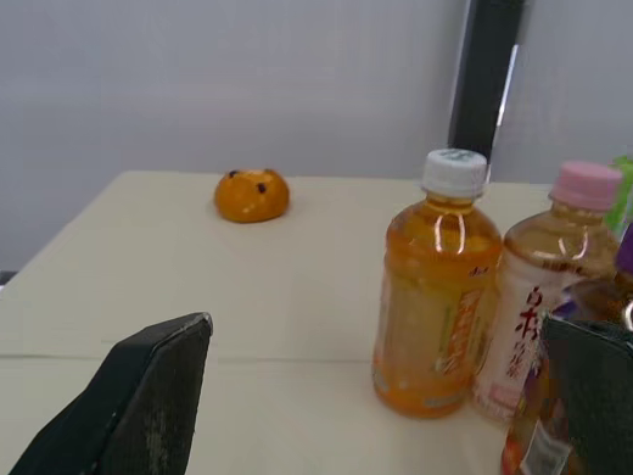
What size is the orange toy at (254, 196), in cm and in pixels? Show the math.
Real size ≈ 8.2 cm
Opposite edges: (214, 196), (289, 196)
Size in the image = 289 - 214 = 75 px
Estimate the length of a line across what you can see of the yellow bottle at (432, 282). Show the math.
Real size ≈ 5.8 cm
Opposite edges: (384, 277), (494, 289)
Size in the image = sqrt((494 - 384)^2 + (289 - 277)^2) = 111 px
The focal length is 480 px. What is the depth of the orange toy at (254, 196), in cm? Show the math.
Distance = focal length * real size / size in the image = 480 * 8.2 / 75 = 52.5 cm
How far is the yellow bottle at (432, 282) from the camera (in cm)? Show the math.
Distance = focal length * real size / size in the image = 480 * 5.8 / 111 = 25.1 cm
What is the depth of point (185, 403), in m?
0.09
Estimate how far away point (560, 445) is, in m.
0.20
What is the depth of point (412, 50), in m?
0.74
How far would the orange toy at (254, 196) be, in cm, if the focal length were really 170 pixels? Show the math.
Distance = focal length * real size / size in the image = 170 * 8.2 / 75 = 18.6 cm
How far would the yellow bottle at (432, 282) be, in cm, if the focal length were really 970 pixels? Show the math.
Distance = focal length * real size / size in the image = 970 * 5.8 / 111 = 50.7 cm
